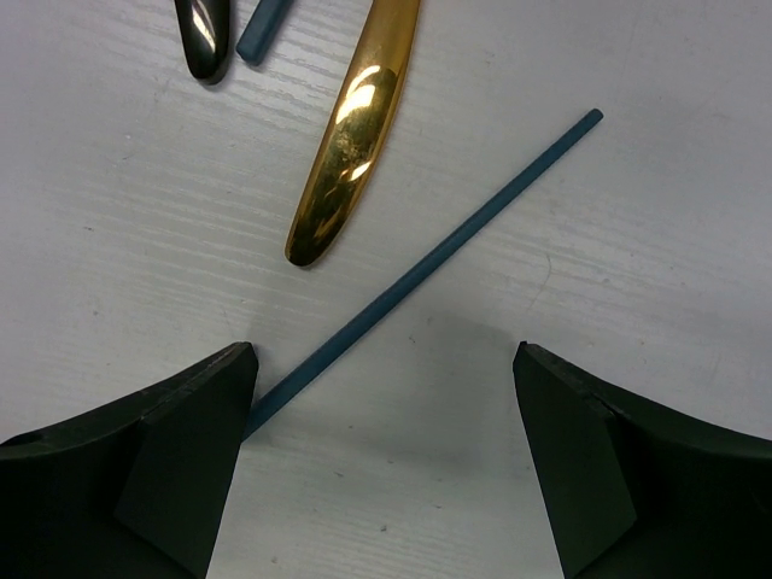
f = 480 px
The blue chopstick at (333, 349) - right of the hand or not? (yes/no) no
